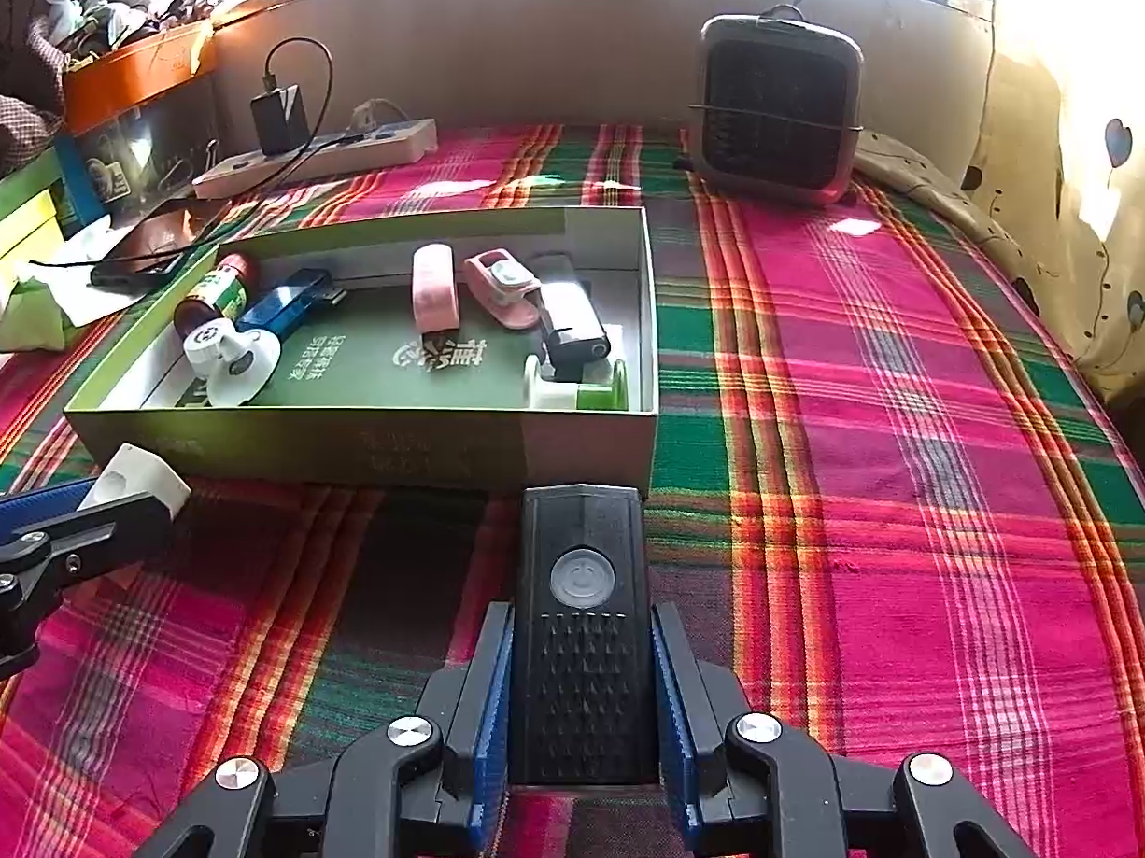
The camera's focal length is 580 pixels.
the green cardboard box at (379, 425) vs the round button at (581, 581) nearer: The round button.
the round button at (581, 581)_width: 1.3 centimetres.
